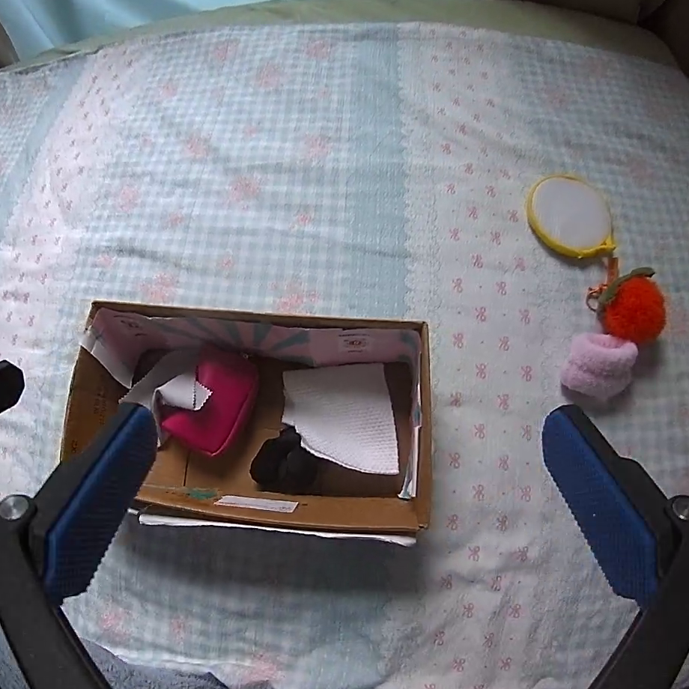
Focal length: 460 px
**In a per-half count of items, which half's total, right or left, does the orange strawberry pompom at (633, 302) add to?**
right

**If the robot grabbed at the view's centre and missed the orange strawberry pompom at (633, 302), on which side of the orange strawberry pompom at (633, 302) did that attempt land, left or right?**
left

**Which side of the image is free of the pink fuzzy roll at (600, 362), right or left?**
left

**Would the pink fuzzy roll at (600, 362) survive a crop that discards the left half of the image?**
yes

